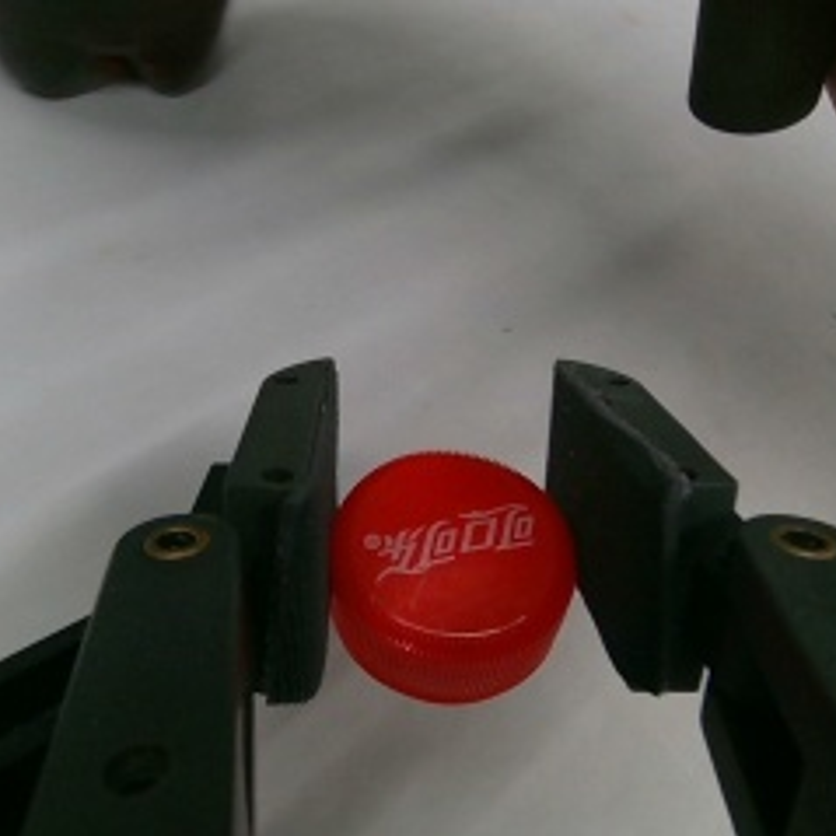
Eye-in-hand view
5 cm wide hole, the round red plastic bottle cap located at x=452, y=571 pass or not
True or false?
True

